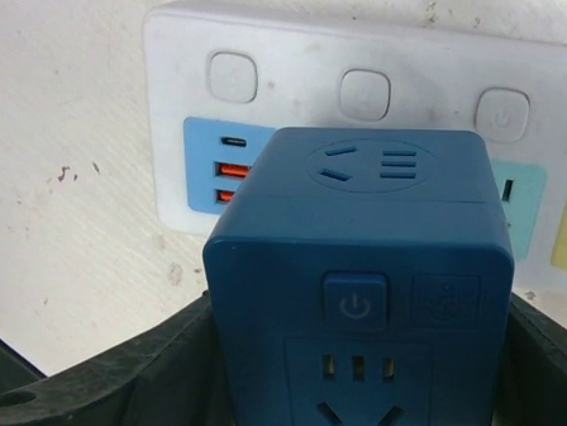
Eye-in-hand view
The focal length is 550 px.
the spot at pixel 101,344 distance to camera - 28.7 centimeters
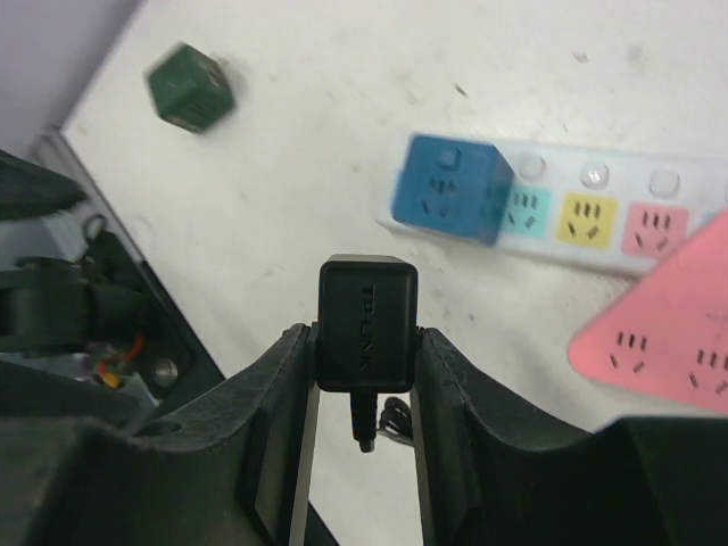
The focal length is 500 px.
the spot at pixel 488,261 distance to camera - 38.6 centimeters
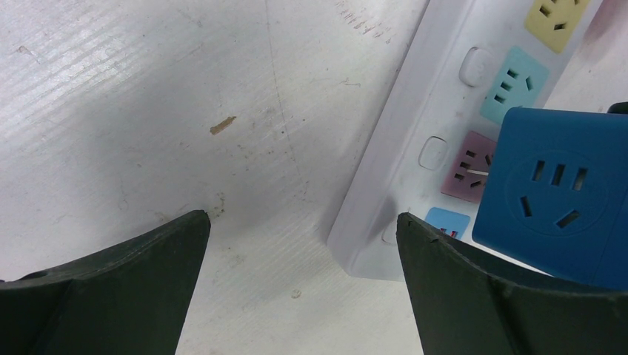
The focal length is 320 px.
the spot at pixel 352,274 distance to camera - 16.0 centimeters
